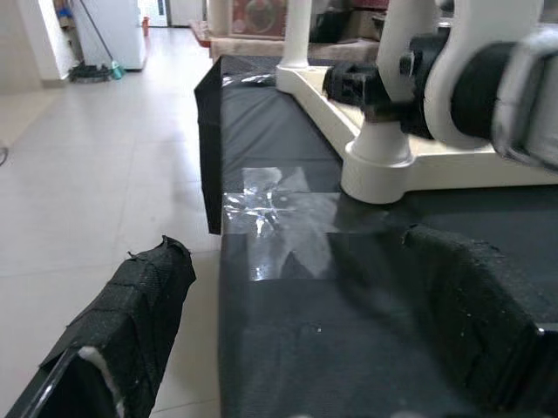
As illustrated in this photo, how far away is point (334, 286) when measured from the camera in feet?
0.67

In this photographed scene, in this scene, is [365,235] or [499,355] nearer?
[499,355]

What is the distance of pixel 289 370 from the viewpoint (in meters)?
0.16

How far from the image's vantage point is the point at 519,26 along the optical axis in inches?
6.32

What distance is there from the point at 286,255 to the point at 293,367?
0.250ft

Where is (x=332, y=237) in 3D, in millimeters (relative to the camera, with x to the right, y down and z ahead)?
(36, 20, 243)

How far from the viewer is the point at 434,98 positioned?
0.574 ft

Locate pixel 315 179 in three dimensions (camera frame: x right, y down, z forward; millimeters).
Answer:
(31, -24, 310)

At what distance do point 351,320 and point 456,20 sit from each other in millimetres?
153

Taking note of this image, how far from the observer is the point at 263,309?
0.19 metres

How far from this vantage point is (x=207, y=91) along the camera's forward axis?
811mm

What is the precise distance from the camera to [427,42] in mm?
188

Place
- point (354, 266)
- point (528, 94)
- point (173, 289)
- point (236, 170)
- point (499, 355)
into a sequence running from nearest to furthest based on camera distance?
point (499, 355) < point (173, 289) < point (528, 94) < point (354, 266) < point (236, 170)

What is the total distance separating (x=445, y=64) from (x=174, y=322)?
0.16m

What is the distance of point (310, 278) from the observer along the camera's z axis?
210 millimetres

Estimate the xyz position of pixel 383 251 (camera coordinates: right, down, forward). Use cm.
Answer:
(6.8, 2.9, 23.4)

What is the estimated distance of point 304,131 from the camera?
1.308ft

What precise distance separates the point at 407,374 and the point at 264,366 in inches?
2.55

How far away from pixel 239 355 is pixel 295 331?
0.03m

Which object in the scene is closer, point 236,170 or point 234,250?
point 234,250

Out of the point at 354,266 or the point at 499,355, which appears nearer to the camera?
the point at 499,355

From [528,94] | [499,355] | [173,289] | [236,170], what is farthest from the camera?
[236,170]

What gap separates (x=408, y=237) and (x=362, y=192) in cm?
17.7
